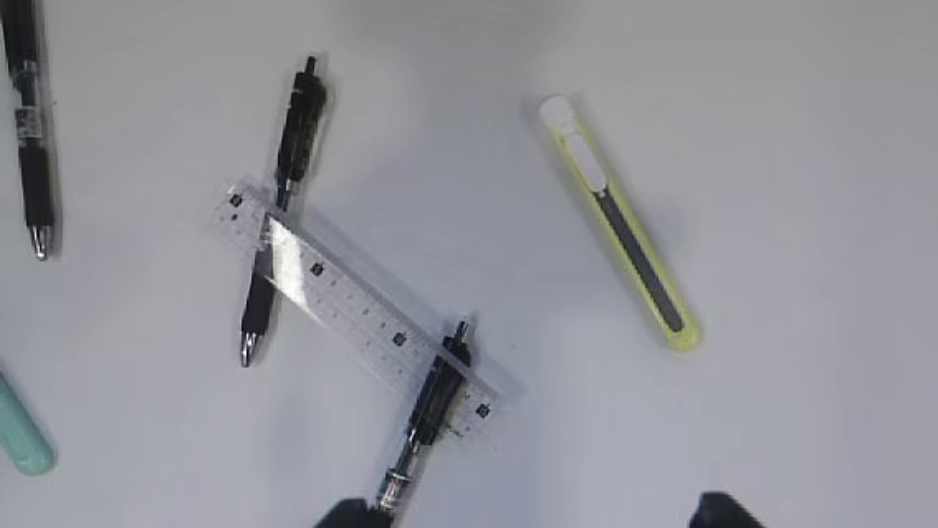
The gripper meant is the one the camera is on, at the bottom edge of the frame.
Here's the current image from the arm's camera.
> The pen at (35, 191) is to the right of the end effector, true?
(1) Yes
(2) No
2
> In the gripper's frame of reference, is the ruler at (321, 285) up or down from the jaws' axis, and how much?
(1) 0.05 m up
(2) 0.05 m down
2
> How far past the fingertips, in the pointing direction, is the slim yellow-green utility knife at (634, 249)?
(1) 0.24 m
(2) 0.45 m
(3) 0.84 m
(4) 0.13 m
1
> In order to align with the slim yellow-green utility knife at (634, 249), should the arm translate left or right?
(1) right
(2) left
1
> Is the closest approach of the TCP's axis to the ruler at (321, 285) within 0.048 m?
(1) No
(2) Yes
1
